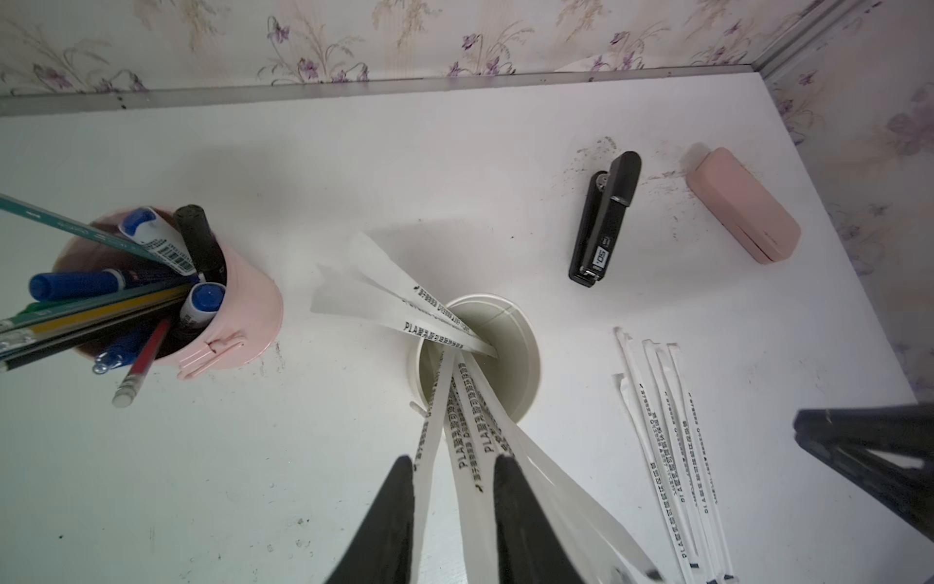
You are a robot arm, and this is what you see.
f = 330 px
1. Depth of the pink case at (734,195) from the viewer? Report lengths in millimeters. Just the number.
444
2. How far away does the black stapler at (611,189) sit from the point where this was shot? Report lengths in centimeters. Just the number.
37.5
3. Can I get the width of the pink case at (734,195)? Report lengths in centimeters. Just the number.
7.2
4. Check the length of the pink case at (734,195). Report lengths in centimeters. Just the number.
16.6
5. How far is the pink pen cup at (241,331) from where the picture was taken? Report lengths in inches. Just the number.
9.5
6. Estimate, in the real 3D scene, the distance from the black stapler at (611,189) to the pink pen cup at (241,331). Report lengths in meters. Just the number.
0.384
